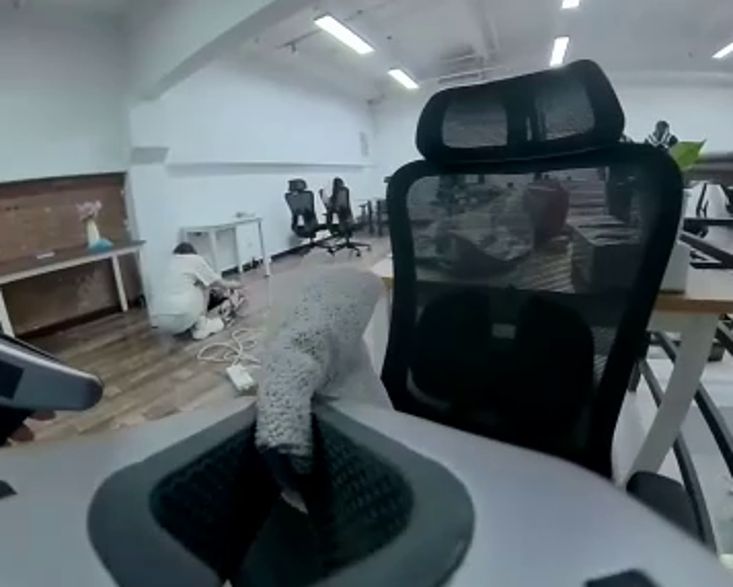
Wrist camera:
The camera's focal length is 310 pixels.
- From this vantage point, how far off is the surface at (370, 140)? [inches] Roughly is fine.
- 247 inches
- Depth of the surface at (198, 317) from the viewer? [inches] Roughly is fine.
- 80 inches
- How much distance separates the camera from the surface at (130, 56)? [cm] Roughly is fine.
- 187 centimetres
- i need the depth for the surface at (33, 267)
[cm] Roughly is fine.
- 129 centimetres
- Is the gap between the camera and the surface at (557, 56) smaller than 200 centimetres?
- Nope
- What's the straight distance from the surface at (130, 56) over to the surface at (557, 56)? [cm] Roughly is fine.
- 591 centimetres
